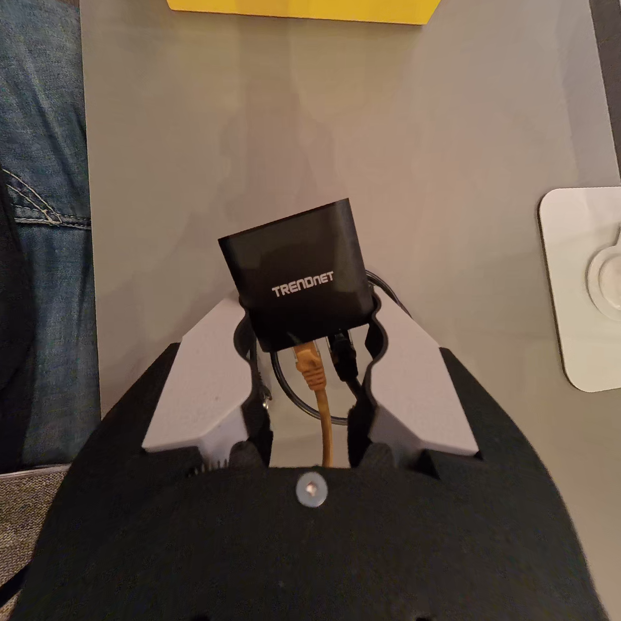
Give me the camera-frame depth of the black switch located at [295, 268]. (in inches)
4.0 in.
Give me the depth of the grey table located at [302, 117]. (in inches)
10.3 in.
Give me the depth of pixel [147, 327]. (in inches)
8.9 in.
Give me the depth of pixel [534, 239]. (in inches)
11.4 in.
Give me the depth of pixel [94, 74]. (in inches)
9.3 in.
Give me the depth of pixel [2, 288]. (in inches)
7.5 in.
